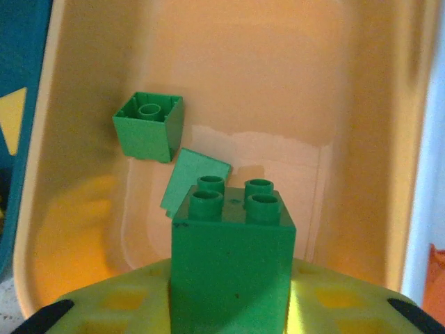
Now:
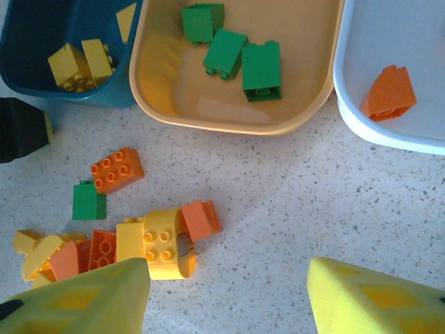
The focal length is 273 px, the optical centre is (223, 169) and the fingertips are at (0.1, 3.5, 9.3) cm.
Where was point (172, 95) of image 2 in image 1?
[104, 242]
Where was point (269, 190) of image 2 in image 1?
out of view
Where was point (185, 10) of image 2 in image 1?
[120, 119]
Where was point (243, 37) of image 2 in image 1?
[225, 167]
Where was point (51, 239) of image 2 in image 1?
out of view
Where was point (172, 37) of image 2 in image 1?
[98, 160]
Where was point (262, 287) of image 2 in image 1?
out of view
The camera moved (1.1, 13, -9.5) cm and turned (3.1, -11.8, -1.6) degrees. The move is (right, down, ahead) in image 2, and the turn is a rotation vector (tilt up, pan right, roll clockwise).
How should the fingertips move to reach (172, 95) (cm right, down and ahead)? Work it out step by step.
Same point in image 1: (104, 242)
Lens distortion: small
With the camera's turn undone = (104, 242) rotated by (-3.1, 11.8, 1.6) degrees = (163, 250)
Parallax in y = 250 − 95 = 155 px
Pixels from centre = 250 − 169 = 81 px
Depth = (focal length × move down − pixels from centre × move ahead) / parallax = (273 × 13 − 81 × (-9.5)) / 155 = (3549 − (-769.5)) / 155 = 4318.5 / 155 = 27.9 cm
Right of the camera = (x − centre x) × depth / focal length = (172 − 223) × 27.9 / 273 = -5.2 cm
Down from the camera = (y − centre y) × depth / focal length = (95 − 169) × 27.9 / 273 = -7.6 cm
Offset = (right, down, depth) − fingertips = (-5.2, -7.6, 27.9) − (0.1, 3.5, 9.3) = (-5.3, -11.1, 18.6) cm
Is that point where the fingertips would close? no
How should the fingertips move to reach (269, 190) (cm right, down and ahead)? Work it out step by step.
Same point in image 1: out of view, so can't triangulate
Estimated depth ≈ 24.8 cm
Right of the camera = (x − centre x) × depth / focal length = (269 − 223) × 24.8 / 273 = 4.2 cm
Down from the camera = (y − centre y) × depth / focal length = (190 − 169) × 24.8 / 273 = 1.9 cm
Offset = (right, down, depth) − fingertips = (4.2, 1.9, 24.8) − (0.1, 3.5, 9.3) = (4.1, -1.6, 15.5) cm
Is that point where the fingertips would close? no
